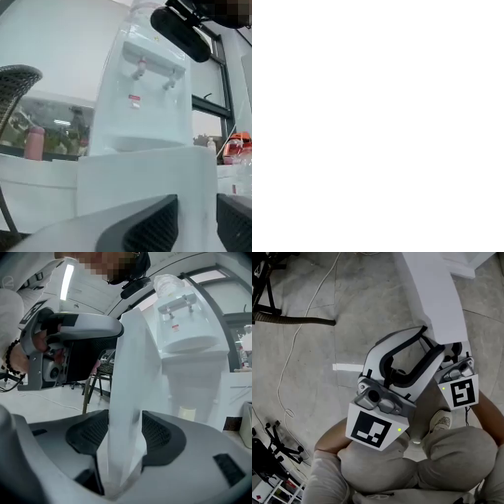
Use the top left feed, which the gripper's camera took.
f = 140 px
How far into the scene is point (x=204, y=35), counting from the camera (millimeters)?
Estimated at 1849 mm.
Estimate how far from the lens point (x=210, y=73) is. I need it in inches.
Close to 60.5 in.
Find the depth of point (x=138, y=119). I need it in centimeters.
I'd estimate 41.1 cm.
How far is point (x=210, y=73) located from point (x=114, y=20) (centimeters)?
Somewhere around 129.3 cm.
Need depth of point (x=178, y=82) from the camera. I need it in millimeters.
489 mm, roughly.
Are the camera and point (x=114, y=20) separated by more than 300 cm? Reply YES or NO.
NO
